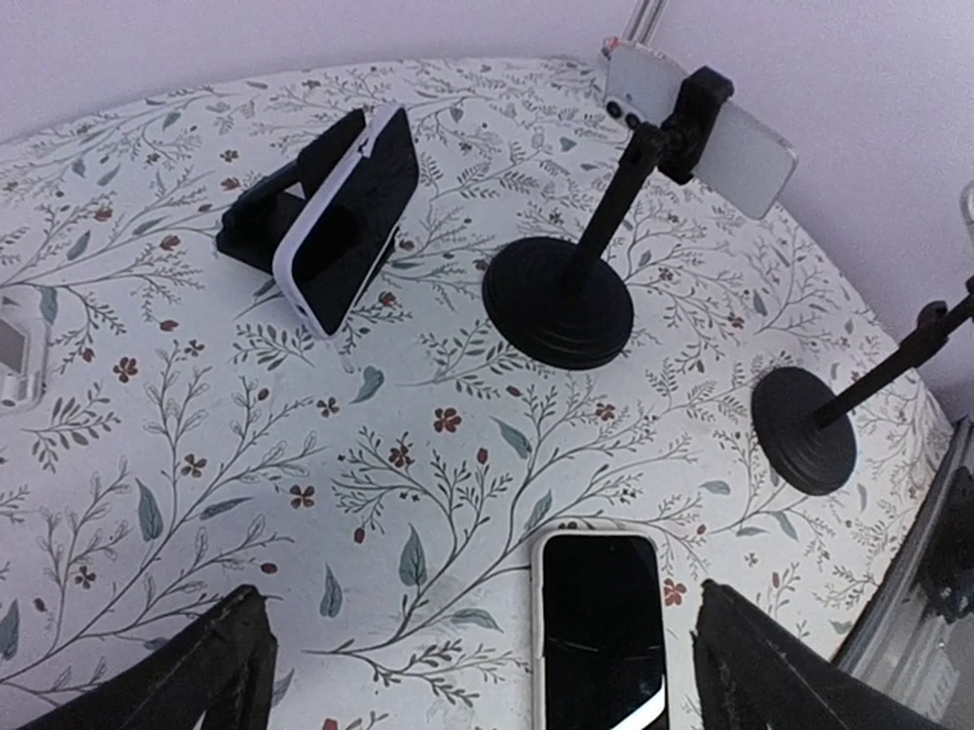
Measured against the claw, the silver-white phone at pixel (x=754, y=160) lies right.
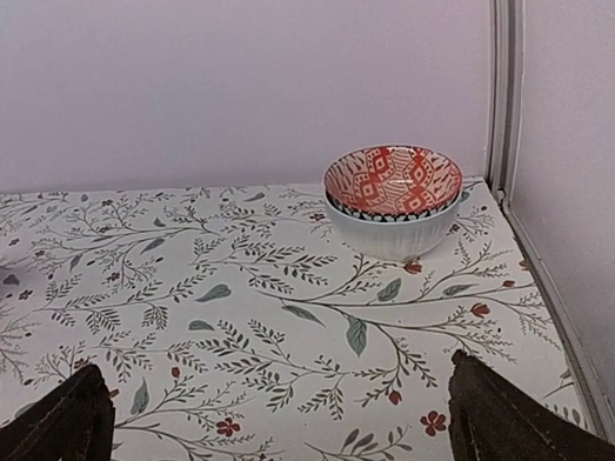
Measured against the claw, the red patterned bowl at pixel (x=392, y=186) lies right.
